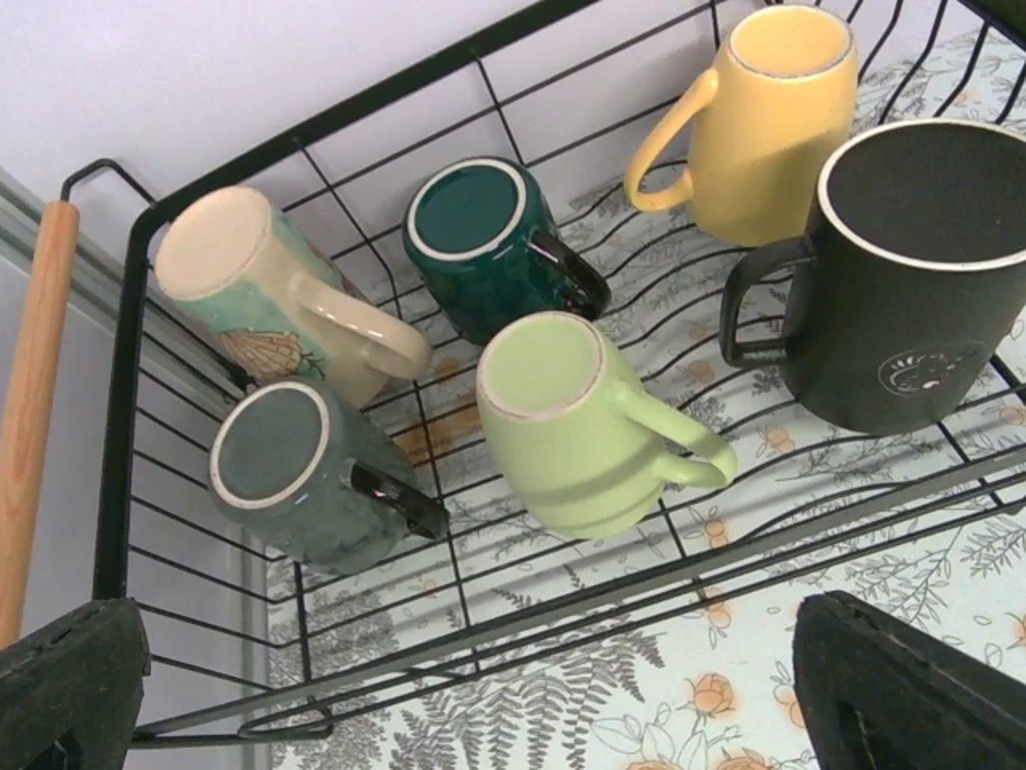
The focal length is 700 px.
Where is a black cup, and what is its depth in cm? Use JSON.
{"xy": [946, 207], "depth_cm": 25.0}
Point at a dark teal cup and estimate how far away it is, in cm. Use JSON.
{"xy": [497, 265], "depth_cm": 37.3}
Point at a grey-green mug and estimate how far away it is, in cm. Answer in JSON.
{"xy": [310, 472], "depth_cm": 33.5}
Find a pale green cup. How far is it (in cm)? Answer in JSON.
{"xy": [577, 429], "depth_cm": 29.0}
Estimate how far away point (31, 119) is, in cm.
38.6
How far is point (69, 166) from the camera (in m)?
0.415
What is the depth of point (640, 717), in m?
0.333
